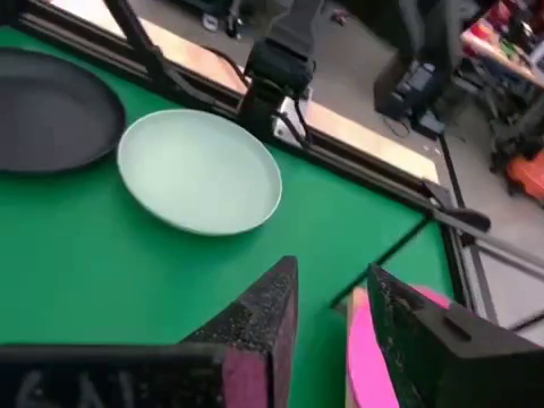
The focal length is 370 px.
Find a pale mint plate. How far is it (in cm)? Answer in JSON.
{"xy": [197, 168], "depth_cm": 44.7}
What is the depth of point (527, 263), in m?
2.197
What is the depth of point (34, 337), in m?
0.277
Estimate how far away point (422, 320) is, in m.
0.068
